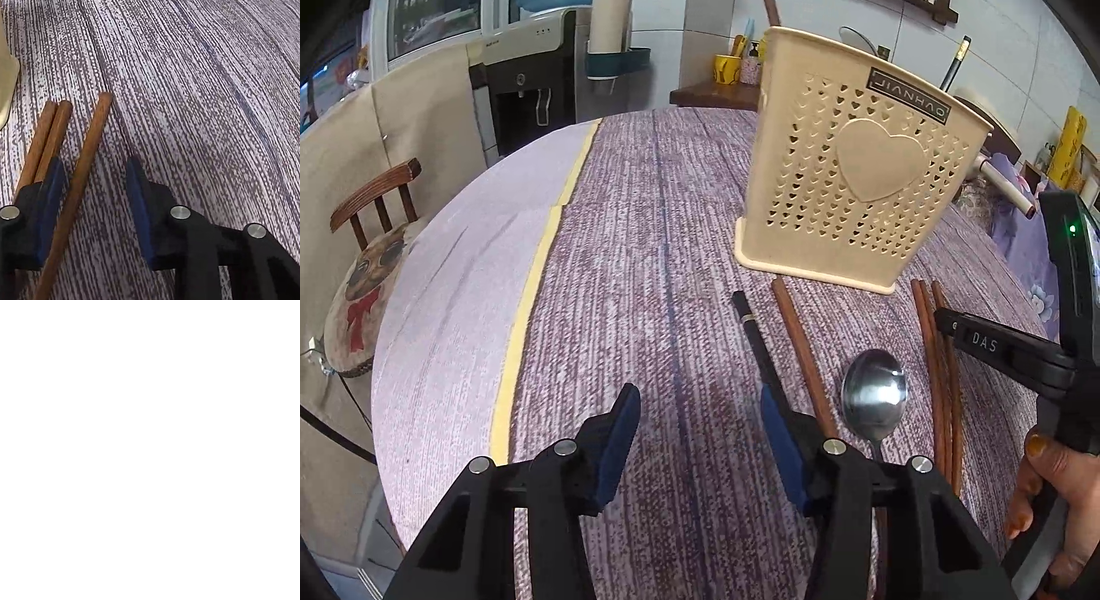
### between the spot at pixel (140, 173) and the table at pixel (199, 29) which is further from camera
table at pixel (199, 29)

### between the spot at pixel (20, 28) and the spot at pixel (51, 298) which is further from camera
spot at pixel (20, 28)

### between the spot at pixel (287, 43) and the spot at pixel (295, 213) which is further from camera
spot at pixel (287, 43)

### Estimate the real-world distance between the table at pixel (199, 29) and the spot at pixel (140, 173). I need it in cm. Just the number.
14.5

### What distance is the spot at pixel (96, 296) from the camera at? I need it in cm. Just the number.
10.4

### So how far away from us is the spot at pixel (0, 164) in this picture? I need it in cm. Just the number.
11.9

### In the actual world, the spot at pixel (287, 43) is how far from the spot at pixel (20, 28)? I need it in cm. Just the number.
23.8

